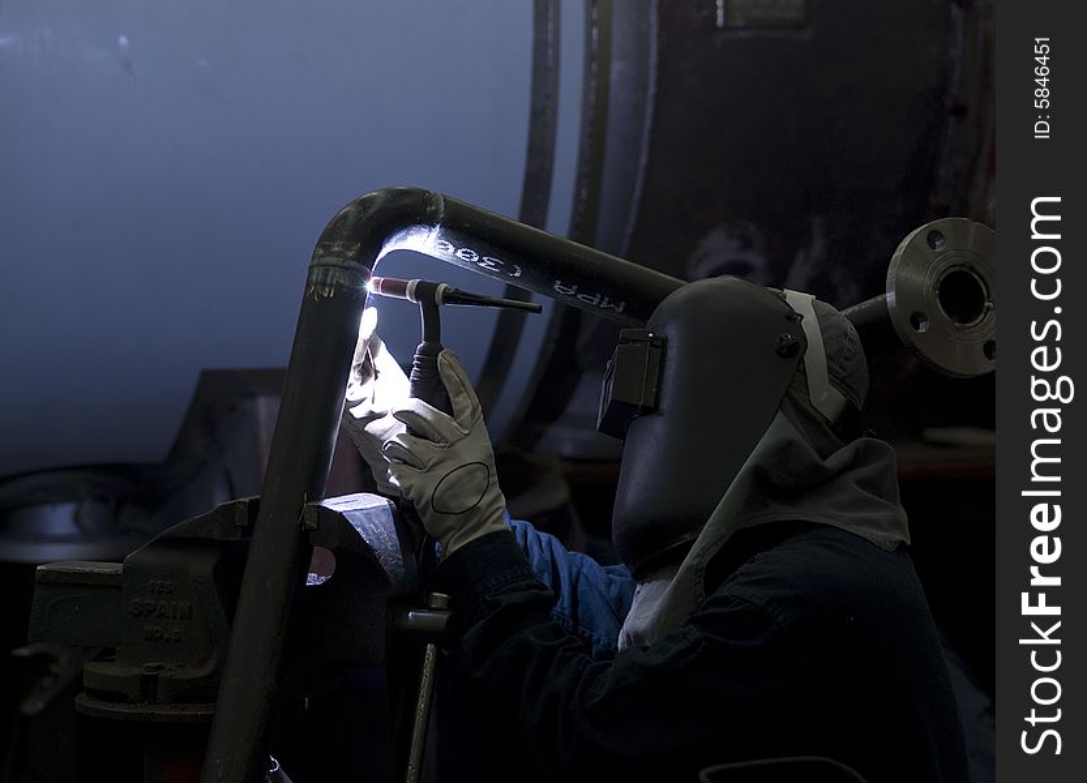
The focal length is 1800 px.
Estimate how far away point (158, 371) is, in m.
2.169
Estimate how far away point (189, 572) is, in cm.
159.5
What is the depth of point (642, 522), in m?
1.743
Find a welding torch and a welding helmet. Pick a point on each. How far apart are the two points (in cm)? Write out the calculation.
Welding torch: pixel (432, 326), depth ≈ 176.1 cm
Welding helmet: pixel (706, 402), depth ≈ 174.4 cm
Offset across the image ≈ 27.6 cm
Depth offset = 176.1 − 174.4 = 1.7 cm
Total distance = √(offset across the image² + depth offset²) = √(27.6² + 1.7²) = 27.7 cm
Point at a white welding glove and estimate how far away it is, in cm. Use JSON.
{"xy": [449, 462], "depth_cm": 175.2}
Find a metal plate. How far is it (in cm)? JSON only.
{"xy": [946, 295], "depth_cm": 185.7}
